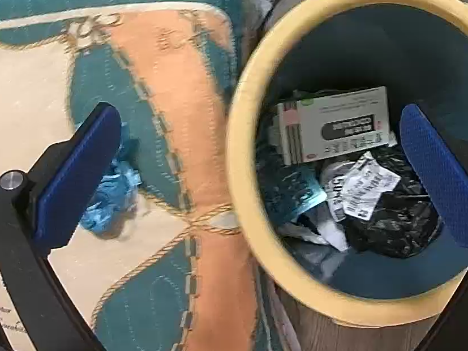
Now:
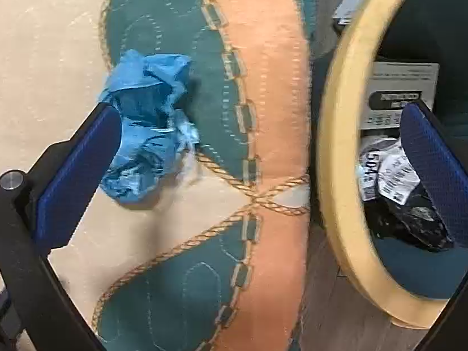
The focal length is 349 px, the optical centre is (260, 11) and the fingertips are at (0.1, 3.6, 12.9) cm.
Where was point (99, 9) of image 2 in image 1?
[63, 96]
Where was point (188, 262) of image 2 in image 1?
[150, 276]
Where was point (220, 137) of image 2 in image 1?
[158, 179]
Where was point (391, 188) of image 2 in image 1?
[354, 206]
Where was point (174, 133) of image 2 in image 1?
[121, 178]
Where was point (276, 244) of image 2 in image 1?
[217, 258]
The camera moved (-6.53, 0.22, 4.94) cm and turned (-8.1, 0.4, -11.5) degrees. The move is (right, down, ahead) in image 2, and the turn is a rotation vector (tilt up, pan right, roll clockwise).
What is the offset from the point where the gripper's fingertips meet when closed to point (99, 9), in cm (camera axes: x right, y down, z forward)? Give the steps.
In image 1: (63, 96)
Lens distortion: too large to triangulate
Depth by eye ≈ 17.8 cm
Right of the camera ≈ -8.9 cm
Down from the camera ≈ -0.1 cm
Offset = (right, down, depth) - fingertips = (-8.9, -0.1, 17.8) - (0.1, 3.6, 12.9) = (-9.0, -3.7, 4.9) cm
Between the fingers? no
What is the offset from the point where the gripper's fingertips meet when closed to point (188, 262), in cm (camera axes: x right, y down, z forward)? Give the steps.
In image 1: (150, 276)
Lens distortion: too large to triangulate
Depth by eye ≈ 13.9 cm
Right of the camera ≈ -3.6 cm
Down from the camera ≈ 12.6 cm
Offset = (right, down, depth) - fingertips = (-3.6, 12.6, 13.9) - (0.1, 3.6, 12.9) = (-3.7, 9.0, 1.0) cm
Between the fingers? no
